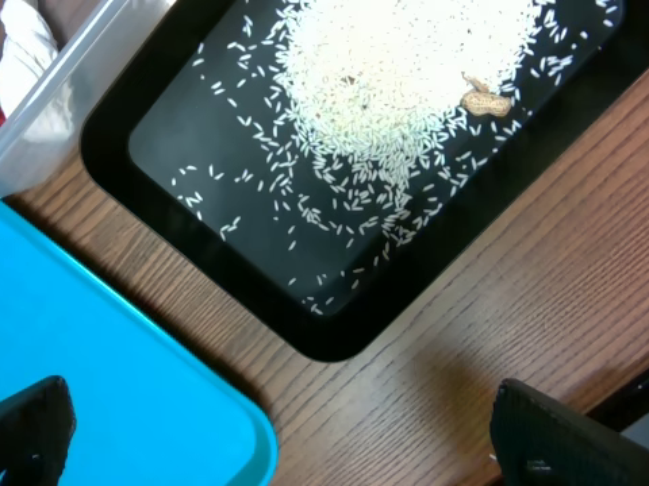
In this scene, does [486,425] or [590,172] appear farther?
[486,425]

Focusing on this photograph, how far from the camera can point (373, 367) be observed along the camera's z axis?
0.951ft

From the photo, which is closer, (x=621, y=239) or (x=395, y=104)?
(x=395, y=104)

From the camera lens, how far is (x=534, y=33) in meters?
0.251

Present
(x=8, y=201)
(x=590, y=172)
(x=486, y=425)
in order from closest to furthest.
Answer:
(x=8, y=201) < (x=590, y=172) < (x=486, y=425)

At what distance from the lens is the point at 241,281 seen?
10.21 inches

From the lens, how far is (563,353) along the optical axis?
0.986 ft

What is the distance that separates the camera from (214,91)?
0.240m

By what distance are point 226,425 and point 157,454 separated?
53 millimetres

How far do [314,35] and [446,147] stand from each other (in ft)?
0.321

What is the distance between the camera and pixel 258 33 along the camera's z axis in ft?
0.774

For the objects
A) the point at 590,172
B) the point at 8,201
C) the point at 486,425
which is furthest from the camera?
the point at 486,425

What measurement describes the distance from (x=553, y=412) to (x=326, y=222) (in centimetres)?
19.2

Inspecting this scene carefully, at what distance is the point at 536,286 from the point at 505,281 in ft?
0.067

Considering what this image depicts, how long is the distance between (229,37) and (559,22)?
180mm

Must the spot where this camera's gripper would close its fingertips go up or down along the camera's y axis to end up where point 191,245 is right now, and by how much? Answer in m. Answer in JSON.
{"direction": "up", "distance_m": 0.033}

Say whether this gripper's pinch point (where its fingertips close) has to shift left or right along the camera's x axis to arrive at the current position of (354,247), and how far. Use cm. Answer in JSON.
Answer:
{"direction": "right", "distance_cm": 2.7}

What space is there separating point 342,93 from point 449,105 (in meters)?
0.061

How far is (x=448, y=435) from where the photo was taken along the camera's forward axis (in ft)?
1.006

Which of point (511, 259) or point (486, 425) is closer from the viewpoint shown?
point (511, 259)

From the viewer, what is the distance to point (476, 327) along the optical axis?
0.290 meters

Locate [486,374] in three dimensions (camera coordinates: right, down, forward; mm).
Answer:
(105, 86, 299)

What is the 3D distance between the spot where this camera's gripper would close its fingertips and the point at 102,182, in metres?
0.169

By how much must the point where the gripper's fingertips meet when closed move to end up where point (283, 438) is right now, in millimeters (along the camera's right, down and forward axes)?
(-19, 98, 202)

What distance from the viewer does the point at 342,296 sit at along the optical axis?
0.275m

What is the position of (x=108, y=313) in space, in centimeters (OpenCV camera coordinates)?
(-13.5, 4.5, 26.3)

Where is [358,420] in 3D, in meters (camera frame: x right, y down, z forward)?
(0.022, 0.119, 0.298)
